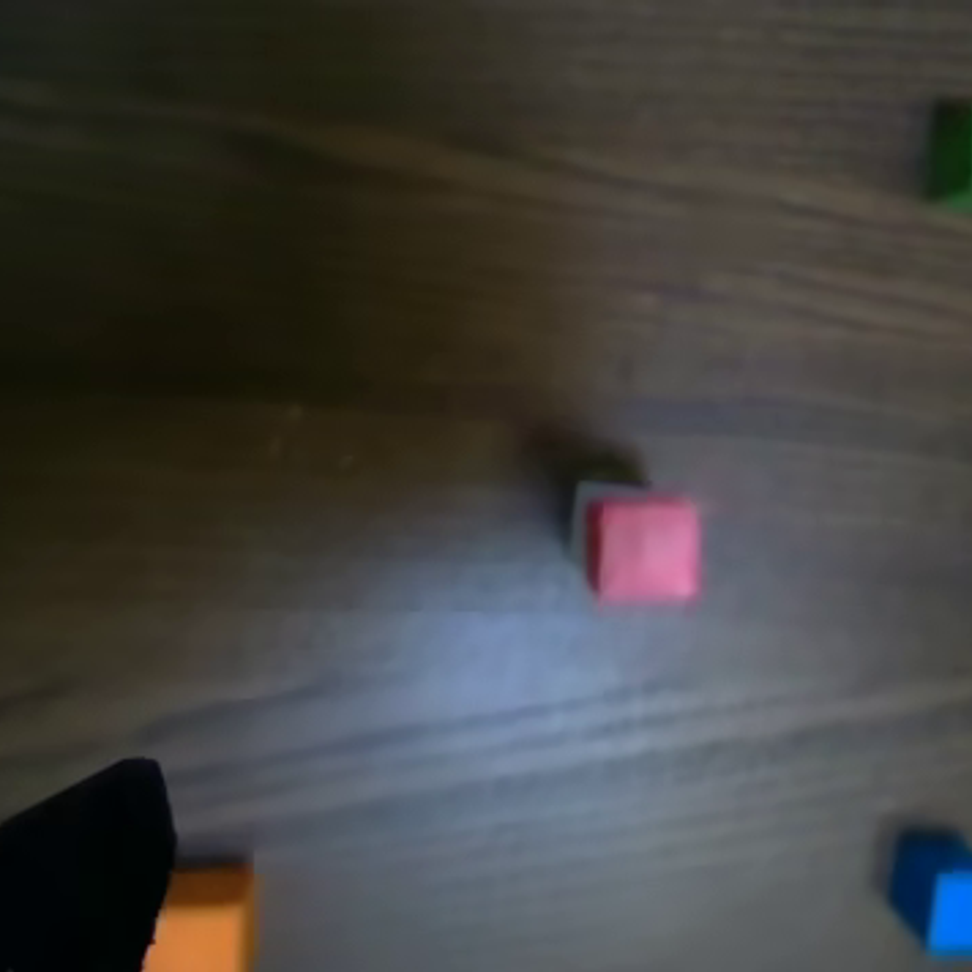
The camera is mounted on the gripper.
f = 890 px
Question: The red cube — how far ahead of the fingertips along the approach axis in millimetres? Format: JSON
Answer: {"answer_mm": 141}

Question: Does the hand's line of travel pass the red cube at a distance of 20 millimetres or less? Format: JSON
Answer: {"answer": false}

